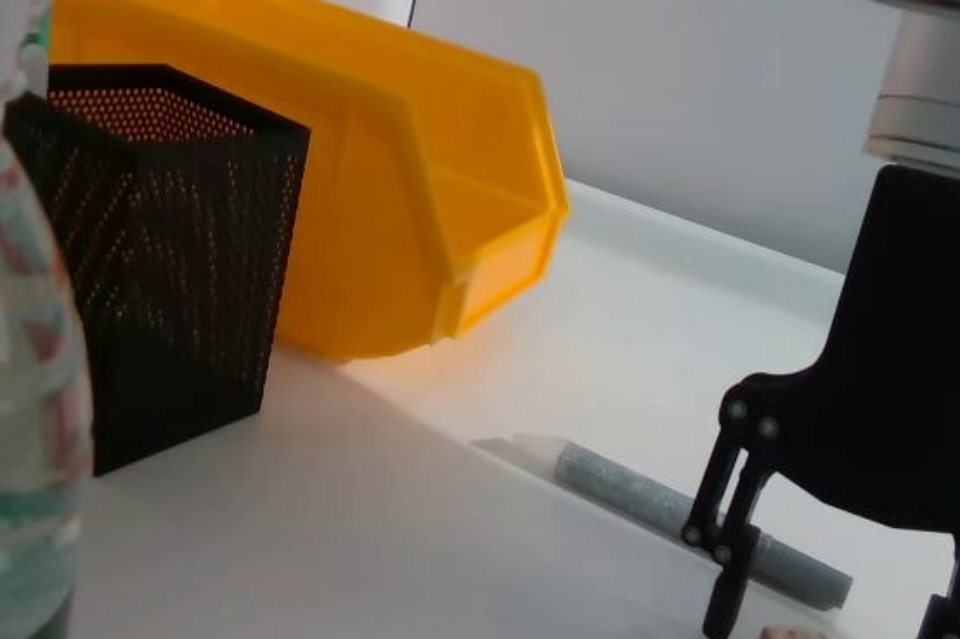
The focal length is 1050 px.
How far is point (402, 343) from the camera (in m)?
0.417
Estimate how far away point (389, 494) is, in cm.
36.0
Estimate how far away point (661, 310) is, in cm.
60.6
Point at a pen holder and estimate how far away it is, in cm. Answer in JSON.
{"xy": [167, 179], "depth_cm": 30.4}
